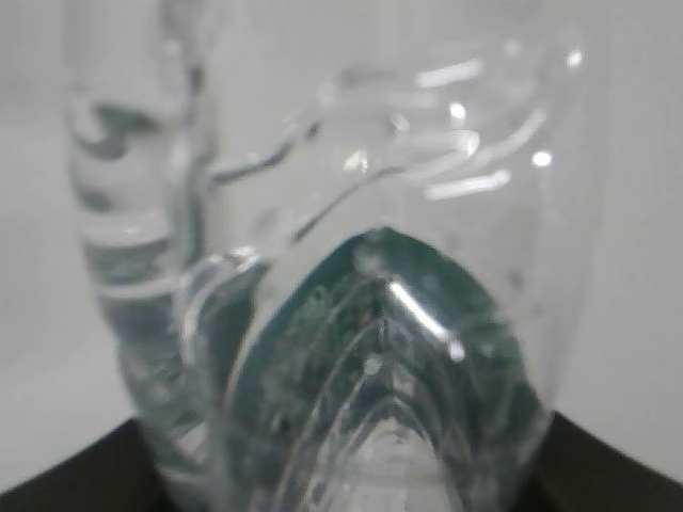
Q1. Using depth, how far is the surface at column 31, row 324 from the surface at column 215, row 494?
(a) 0.527 m (b) 0.060 m (c) 0.256 m (d) 0.124 m
A1. (c) 0.256 m

Q2. How far off is the surface at column 78, row 438 from whoever took this picture?
(a) 0.199 m (b) 0.336 m
A2. (b) 0.336 m

Q3. At what distance from the camera does the surface at column 57, row 274 appear?
(a) 0.170 m (b) 0.561 m (c) 0.309 m
A3. (c) 0.309 m

Q4. Please tell me whether the surface at column 19, row 329 or the surface at column 215, row 494 is farther from the camera.
(a) the surface at column 19, row 329 (b) the surface at column 215, row 494
A4. (a) the surface at column 19, row 329

Q5. I'm checking: the surface at column 66, row 482 further than 0.025 m from the camera?
(a) Yes (b) No
A5. (a) Yes

